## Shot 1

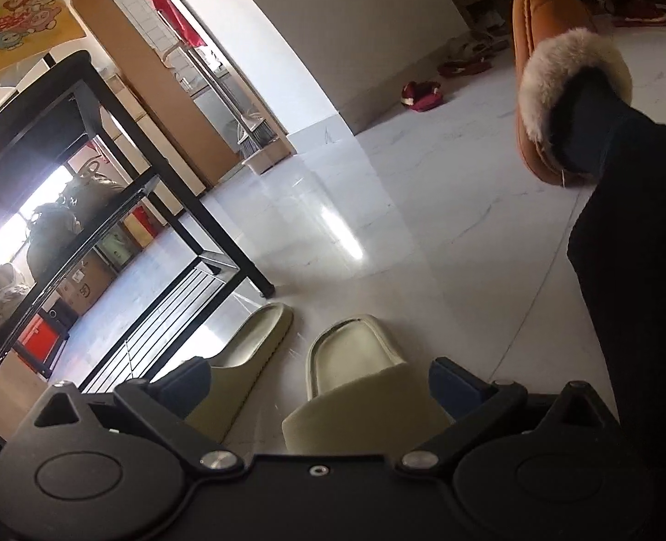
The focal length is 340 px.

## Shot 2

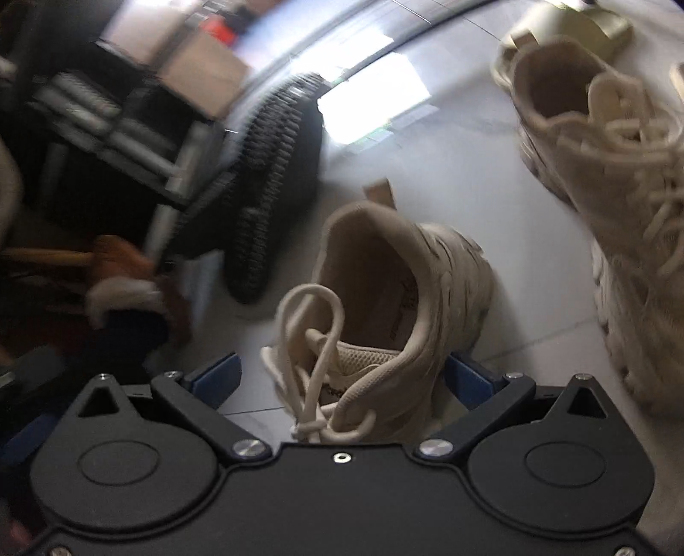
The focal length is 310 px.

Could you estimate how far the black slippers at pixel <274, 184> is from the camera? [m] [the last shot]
0.30 meters.
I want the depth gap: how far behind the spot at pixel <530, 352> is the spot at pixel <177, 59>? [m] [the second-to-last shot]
2.04 meters.
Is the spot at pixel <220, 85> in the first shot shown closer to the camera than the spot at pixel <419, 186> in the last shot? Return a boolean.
False
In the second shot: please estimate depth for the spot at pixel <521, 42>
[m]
0.22 meters.
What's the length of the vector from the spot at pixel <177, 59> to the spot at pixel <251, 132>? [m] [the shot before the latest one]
1.71 meters.
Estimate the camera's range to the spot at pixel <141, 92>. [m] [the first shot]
2.13 meters.
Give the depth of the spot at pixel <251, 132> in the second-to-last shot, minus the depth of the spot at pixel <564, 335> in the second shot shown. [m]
1.22 meters.
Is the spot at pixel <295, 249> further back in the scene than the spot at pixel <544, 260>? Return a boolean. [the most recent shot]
True
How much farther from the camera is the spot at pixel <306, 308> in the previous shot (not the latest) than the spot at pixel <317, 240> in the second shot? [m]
0.09 meters.
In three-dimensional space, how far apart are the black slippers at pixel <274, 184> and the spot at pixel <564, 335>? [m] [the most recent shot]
0.28 meters.
